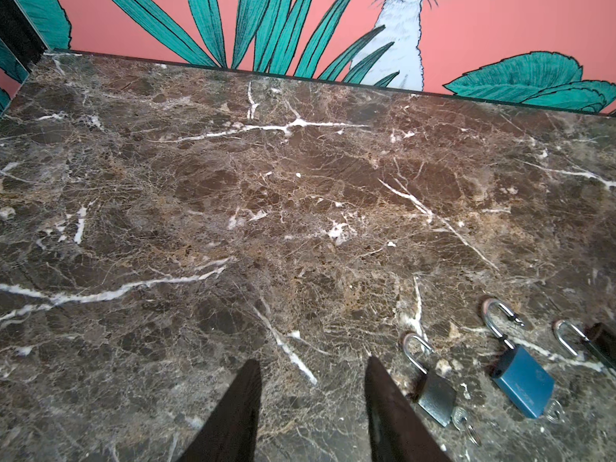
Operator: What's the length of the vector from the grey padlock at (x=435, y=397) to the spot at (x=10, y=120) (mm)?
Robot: About 533 millimeters
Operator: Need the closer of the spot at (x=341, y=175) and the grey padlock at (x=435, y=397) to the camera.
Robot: The grey padlock at (x=435, y=397)
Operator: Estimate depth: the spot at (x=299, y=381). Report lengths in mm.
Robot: About 232 millimeters
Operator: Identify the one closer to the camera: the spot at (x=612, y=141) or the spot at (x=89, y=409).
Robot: The spot at (x=89, y=409)
